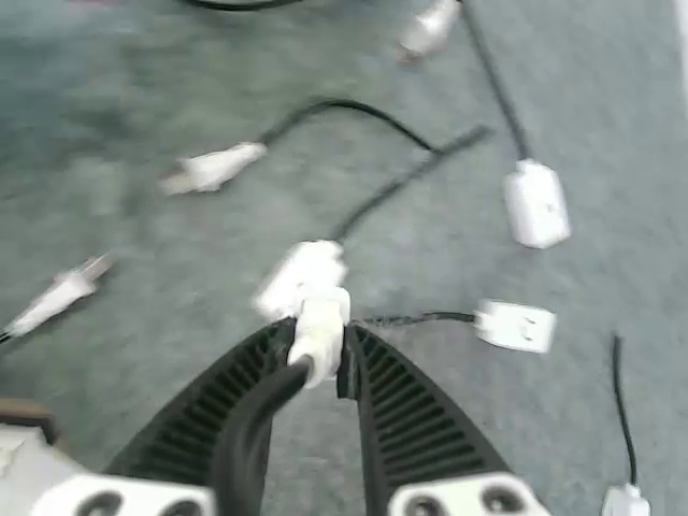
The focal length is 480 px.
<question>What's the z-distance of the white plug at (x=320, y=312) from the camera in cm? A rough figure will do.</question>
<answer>It's about 13 cm away.</answer>
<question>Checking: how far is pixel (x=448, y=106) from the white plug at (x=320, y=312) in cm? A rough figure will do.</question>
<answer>Roughly 24 cm.</answer>
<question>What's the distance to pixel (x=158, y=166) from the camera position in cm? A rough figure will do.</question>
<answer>The camera is 26 cm from pixel (x=158, y=166).</answer>
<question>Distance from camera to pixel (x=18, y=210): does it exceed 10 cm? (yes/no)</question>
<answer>yes</answer>
